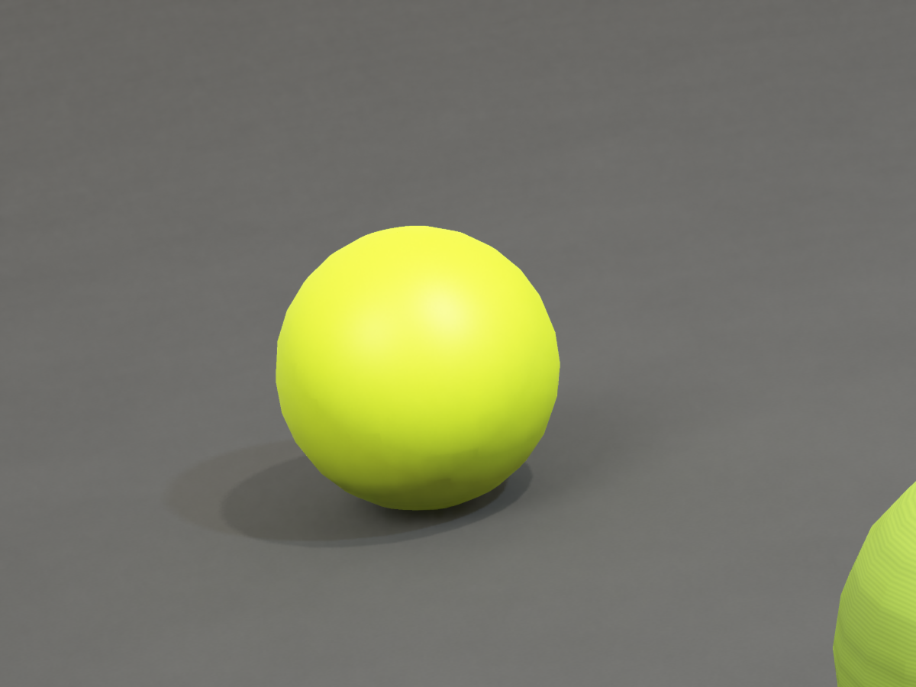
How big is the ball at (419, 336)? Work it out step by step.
Real span ~ 6.5 cm
Edges: (410, 509), (425, 226)
Span in the image = sqrt((425 - 410)**2 + (509 - 226)**2) = 283 px
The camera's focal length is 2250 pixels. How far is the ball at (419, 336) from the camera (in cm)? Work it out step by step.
Distance from the camera = focal length * real span / span in the image = 2250 * 6.5 / 283 = 51.7 cm
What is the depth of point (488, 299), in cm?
50.5
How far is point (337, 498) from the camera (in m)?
0.553
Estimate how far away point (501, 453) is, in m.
0.510
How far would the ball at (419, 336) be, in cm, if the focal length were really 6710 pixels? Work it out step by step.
Distance from the camera = focal length * real span / span in the image = 6710 * 6.5 / 283 = 154.1 cm
